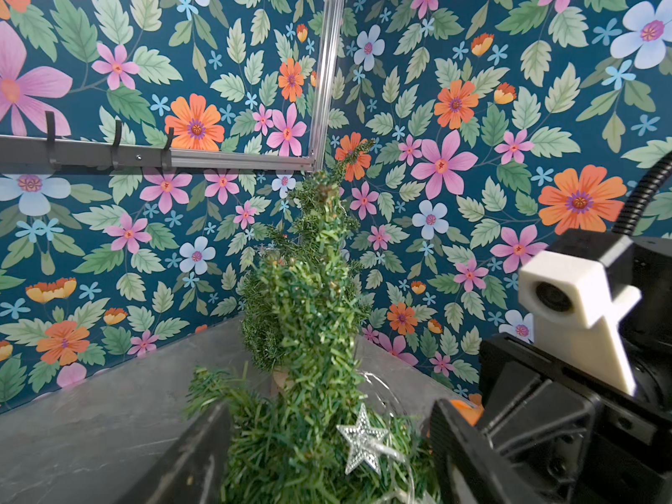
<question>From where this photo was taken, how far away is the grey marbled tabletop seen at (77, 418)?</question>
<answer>Depth: 46.5 cm.</answer>
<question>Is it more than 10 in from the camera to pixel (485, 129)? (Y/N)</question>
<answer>Y.</answer>
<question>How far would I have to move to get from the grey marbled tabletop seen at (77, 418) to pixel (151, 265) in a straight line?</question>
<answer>About 26.9 cm apart.</answer>
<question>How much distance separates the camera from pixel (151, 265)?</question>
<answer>It's roughly 59.2 cm from the lens.</answer>
